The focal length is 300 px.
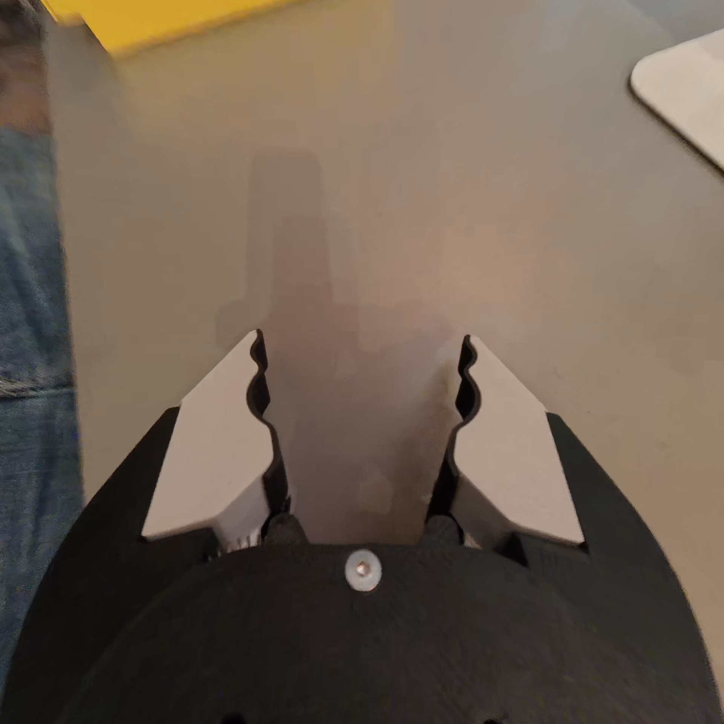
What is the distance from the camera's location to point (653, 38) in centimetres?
23.7

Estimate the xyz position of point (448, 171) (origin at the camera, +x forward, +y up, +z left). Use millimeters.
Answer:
(203, 127, -58)

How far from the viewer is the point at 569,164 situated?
20.0 cm

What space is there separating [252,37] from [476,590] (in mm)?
389

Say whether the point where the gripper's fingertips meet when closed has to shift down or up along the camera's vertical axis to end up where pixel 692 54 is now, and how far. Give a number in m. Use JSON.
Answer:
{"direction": "up", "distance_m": 0.212}

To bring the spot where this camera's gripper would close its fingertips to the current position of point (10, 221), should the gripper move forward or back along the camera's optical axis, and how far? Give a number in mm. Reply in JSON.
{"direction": "forward", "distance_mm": 63}

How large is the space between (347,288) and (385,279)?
0.074 ft

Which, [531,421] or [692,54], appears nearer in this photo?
[531,421]

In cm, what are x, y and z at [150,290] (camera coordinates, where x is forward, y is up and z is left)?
(18.3, 4.3, 12.7)

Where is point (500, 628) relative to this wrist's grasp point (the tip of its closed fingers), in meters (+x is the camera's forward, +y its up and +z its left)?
(-0.109, -0.053, -0.019)

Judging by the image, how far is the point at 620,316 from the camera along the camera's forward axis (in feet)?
0.541

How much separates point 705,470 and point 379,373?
0.509 feet

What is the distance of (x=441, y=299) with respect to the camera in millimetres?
173

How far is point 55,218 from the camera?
0.745 feet

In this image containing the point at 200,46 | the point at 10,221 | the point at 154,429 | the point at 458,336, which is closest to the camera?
the point at 154,429

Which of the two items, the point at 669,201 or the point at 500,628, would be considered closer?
the point at 500,628

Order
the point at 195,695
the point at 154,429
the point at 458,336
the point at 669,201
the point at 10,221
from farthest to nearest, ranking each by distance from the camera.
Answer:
1. the point at 10,221
2. the point at 669,201
3. the point at 458,336
4. the point at 154,429
5. the point at 195,695

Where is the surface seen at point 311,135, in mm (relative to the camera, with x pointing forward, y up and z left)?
(218, 162, 36)

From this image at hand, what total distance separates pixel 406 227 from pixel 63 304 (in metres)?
0.246

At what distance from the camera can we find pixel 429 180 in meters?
0.201

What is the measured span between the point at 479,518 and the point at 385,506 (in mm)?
82

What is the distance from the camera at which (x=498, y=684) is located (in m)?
0.039

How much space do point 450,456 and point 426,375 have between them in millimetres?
88

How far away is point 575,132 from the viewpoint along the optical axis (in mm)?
209

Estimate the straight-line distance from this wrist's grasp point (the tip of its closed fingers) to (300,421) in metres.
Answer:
0.055

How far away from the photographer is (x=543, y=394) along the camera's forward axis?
153mm

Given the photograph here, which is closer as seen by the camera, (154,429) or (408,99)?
(154,429)
